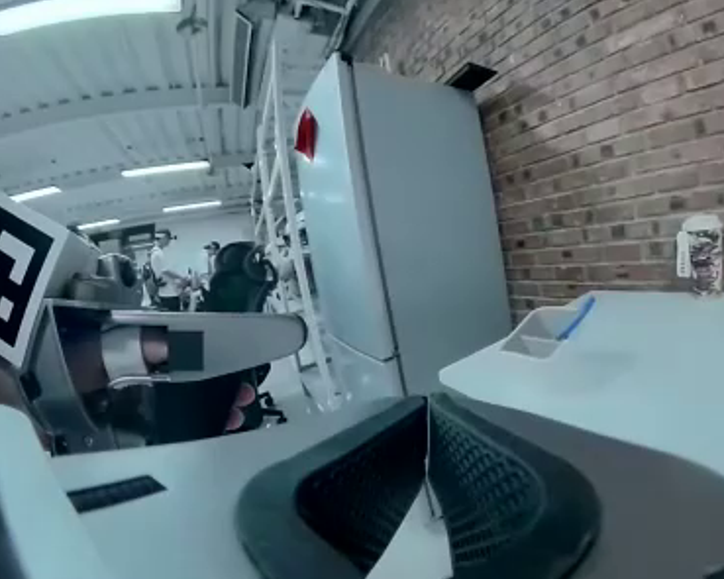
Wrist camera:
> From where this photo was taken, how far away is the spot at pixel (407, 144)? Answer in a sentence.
Looking through the camera, the spot at pixel (407, 144) is about 77.8 centimeters away.
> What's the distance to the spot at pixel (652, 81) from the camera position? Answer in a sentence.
The camera sees the spot at pixel (652, 81) at a depth of 39.9 centimeters.
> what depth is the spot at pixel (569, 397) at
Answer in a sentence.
The depth at the spot at pixel (569, 397) is 32.6 centimeters.
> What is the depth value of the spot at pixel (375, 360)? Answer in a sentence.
The range from the camera to the spot at pixel (375, 360) is 82.7 centimeters.
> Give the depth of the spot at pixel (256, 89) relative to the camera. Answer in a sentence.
From the viewpoint of this photo, the spot at pixel (256, 89) is 244.8 centimeters away.
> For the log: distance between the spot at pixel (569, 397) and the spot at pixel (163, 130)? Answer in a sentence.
The Euclidean distance from the spot at pixel (569, 397) to the spot at pixel (163, 130) measures 458.6 centimeters.
